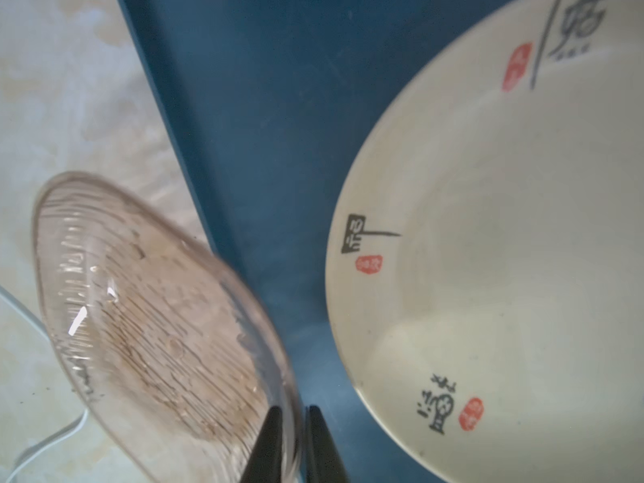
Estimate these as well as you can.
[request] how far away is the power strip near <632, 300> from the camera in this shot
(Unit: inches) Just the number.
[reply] power strip not visible
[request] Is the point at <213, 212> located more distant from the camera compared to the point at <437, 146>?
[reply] yes
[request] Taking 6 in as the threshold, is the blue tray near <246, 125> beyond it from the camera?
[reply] no
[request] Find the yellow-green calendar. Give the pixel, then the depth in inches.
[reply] not visible
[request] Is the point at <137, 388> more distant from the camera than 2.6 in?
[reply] yes
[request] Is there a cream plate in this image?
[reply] yes
